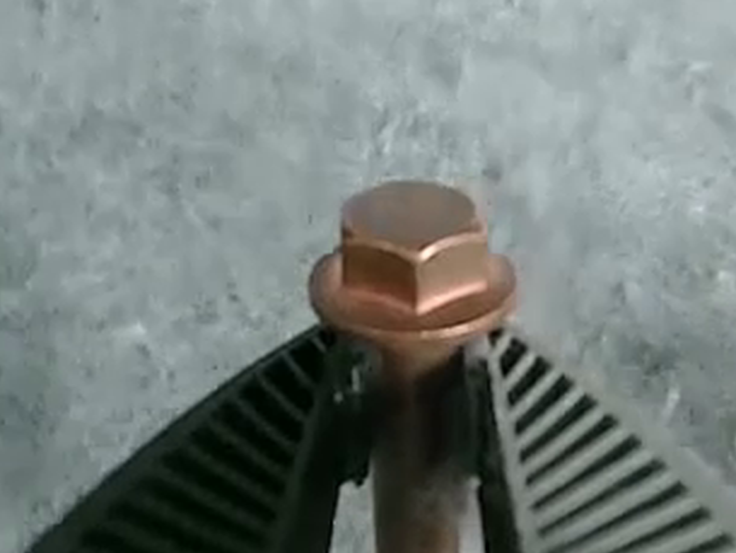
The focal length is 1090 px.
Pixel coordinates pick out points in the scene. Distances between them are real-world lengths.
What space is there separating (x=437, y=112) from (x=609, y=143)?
0.050 m

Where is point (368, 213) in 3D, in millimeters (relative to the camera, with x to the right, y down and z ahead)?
(0, -7, 123)

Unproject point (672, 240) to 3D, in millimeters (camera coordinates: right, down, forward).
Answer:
(83, -10, 292)

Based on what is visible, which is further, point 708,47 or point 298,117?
point 708,47

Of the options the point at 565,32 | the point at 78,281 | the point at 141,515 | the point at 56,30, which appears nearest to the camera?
the point at 141,515

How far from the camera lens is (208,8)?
29.8 centimetres

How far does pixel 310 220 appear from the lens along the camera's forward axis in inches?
10.76

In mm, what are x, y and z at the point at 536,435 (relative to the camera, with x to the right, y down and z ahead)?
(16, 15, 105)

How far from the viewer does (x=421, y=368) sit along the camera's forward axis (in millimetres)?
121

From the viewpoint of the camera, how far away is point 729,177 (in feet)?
1.004

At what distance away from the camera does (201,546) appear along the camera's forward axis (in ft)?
0.313

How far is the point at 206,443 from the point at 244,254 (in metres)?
0.158

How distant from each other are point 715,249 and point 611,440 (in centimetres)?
20.4

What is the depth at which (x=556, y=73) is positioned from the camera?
1.021ft

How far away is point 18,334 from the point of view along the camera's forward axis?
0.246m

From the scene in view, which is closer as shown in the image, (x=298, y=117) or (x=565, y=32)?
(x=298, y=117)

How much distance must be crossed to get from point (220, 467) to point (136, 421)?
0.470 ft

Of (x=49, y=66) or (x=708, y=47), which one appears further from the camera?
(x=708, y=47)

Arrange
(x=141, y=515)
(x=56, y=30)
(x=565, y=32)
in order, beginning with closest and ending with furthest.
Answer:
(x=141, y=515), (x=56, y=30), (x=565, y=32)

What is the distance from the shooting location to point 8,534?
8.95 inches

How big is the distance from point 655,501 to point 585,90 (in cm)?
23.1

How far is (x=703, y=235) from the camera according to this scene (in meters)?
0.295

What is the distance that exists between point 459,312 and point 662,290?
17.8 cm
